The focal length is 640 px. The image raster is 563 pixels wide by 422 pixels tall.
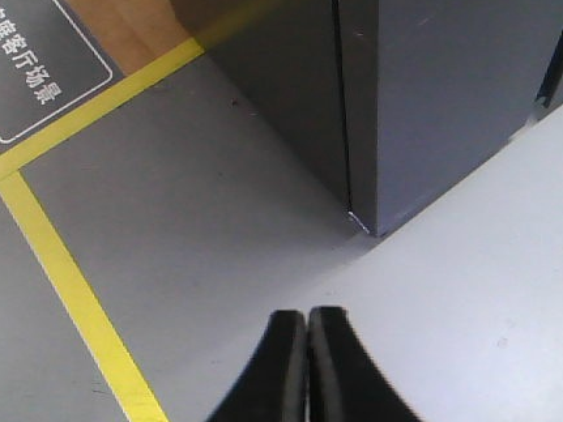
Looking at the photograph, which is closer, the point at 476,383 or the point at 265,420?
the point at 265,420

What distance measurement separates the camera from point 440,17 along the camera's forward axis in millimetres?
672

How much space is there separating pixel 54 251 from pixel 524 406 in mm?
871

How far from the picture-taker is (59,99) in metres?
1.356

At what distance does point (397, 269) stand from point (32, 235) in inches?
27.42

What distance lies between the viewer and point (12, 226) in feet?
4.154

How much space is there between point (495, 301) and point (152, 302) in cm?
59.9

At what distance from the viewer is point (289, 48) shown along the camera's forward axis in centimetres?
85.8

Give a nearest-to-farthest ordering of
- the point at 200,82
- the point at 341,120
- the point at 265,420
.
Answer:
1. the point at 265,420
2. the point at 341,120
3. the point at 200,82

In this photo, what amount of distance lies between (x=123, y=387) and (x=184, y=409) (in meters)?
0.116

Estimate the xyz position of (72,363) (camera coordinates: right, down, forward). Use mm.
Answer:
(-364, 266, 1151)

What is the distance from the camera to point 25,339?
118.2 centimetres

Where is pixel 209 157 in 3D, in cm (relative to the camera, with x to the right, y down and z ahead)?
(-14.1, -10.4, 125.3)

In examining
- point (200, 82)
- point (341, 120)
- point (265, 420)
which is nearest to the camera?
point (265, 420)

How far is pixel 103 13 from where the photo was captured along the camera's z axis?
4.639 ft

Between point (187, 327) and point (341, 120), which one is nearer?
point (341, 120)

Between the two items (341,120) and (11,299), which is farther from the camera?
(11,299)

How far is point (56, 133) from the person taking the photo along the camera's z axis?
1.326 m

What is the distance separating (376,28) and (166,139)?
739 millimetres

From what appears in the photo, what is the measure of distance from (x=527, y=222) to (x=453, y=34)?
517 millimetres

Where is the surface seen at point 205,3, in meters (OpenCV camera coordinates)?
(-0.129, -0.353, 1.075)

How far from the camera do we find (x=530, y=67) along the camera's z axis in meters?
0.949

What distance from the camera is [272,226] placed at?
118.4 cm
